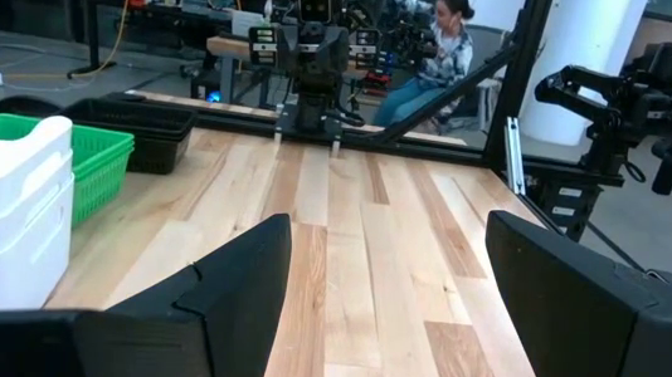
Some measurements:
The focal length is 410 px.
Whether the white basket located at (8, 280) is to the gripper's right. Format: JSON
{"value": false}
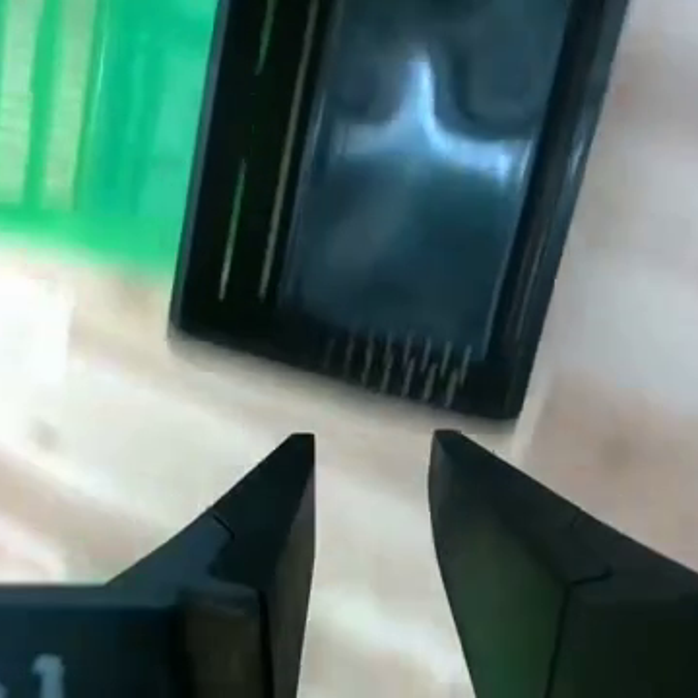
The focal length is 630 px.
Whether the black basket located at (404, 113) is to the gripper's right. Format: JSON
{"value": true}
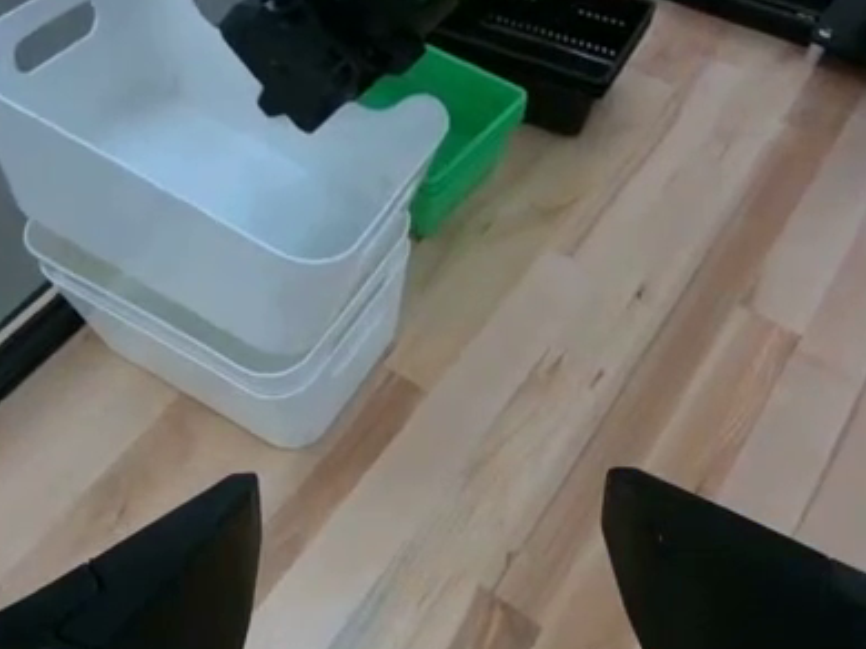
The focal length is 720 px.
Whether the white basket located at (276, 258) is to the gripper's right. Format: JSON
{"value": false}
